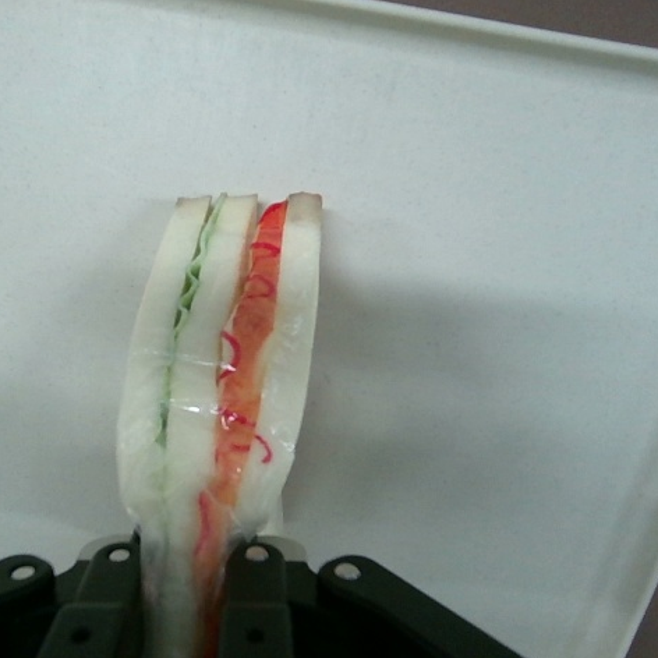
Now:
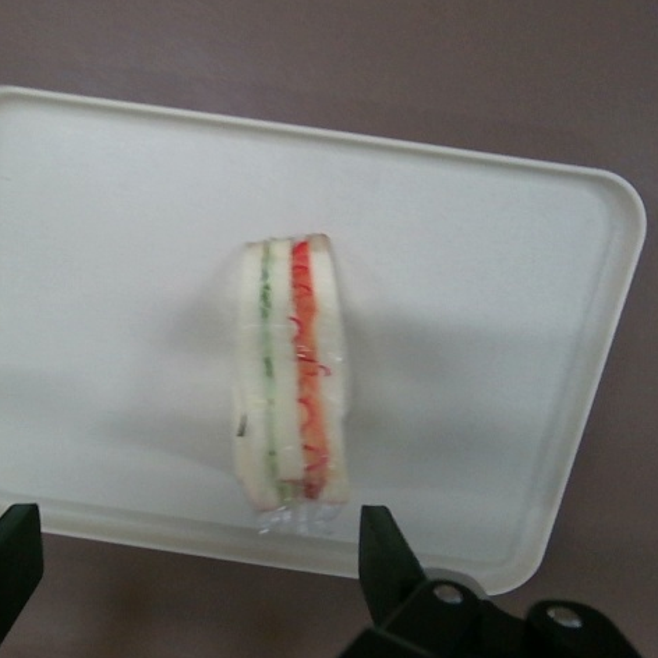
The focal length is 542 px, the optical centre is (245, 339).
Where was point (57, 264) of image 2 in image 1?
out of view
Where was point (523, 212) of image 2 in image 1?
[629, 146]
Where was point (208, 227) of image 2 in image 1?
[120, 161]
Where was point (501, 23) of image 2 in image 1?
out of view
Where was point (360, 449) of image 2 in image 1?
[353, 509]
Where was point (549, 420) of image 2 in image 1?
[642, 473]
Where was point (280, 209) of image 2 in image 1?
[236, 133]
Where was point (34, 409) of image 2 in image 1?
out of view
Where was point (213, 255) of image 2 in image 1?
[129, 206]
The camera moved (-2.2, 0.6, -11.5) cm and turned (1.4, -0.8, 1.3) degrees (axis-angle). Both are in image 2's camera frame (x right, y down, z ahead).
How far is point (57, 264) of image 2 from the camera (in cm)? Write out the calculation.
Match in image 1: out of view, so can't triangulate
Depth ≈ 31.6 cm
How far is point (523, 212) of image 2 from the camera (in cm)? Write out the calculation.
Match in image 1: (629, 146)
Lens distortion: small
Without the rotation = (629, 146) rotated by (-1.4, 0.8, -1.3) degrees = (633, 150)
Disparity in x = 633 - 523 = 110 px
Pixels from centre = 633 - 245 = 388 px
Depth = (focal length × move right - pixels from centre × move ahead) / disparity = (542 × (-2.2) - 388 × (-11.5)) / 110 = (-1192.4 - (-4462)) / 110 = 3269.6 / 110 = 29.7 cm
